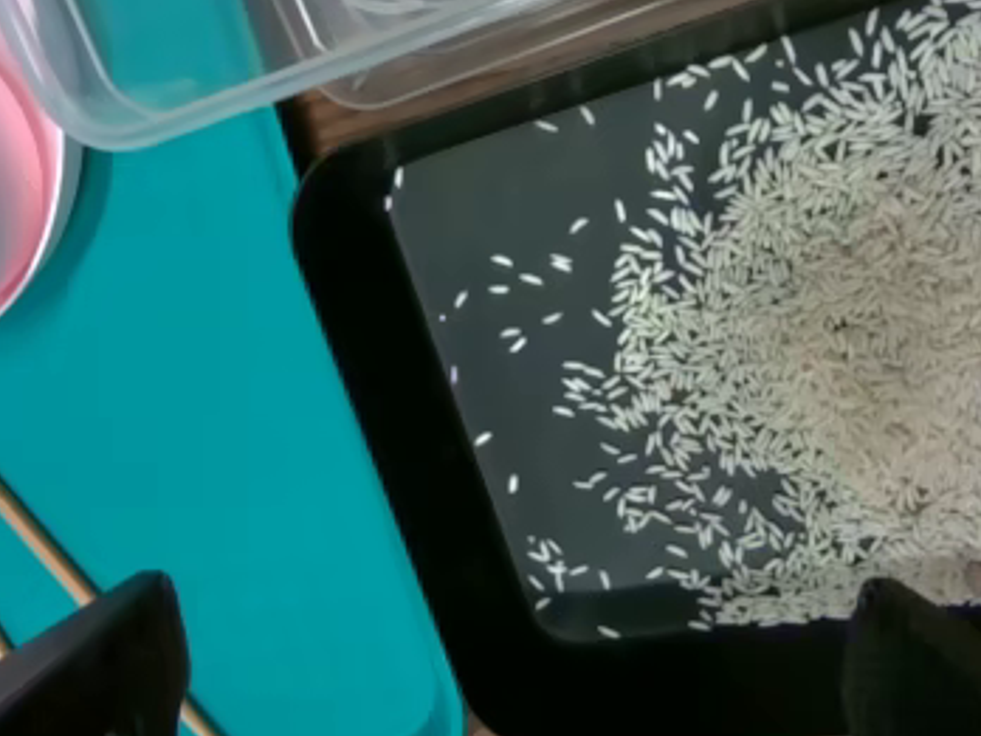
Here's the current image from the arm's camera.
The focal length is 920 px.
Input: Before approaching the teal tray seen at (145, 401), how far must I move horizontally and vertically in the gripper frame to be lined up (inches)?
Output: 5.2 in to the left; 4.0 in down
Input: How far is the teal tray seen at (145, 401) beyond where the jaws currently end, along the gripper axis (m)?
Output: 0.208 m
